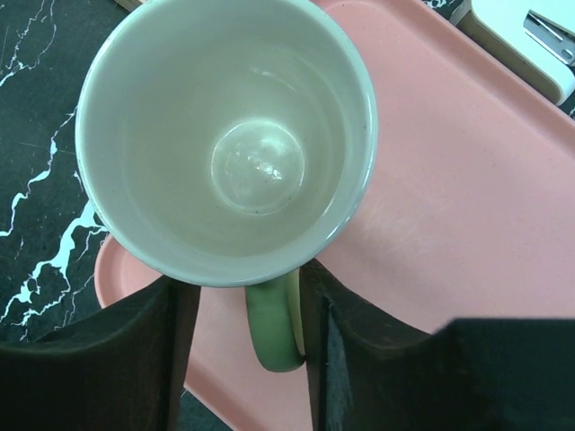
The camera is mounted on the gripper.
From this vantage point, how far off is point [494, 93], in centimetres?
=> 19.6 centimetres
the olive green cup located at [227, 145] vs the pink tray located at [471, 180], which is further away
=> the pink tray
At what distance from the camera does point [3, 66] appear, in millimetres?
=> 209 millimetres
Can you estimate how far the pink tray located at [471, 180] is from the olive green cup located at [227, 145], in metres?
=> 0.127 metres
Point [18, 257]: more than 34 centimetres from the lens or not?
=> no
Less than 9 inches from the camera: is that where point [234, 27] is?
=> yes
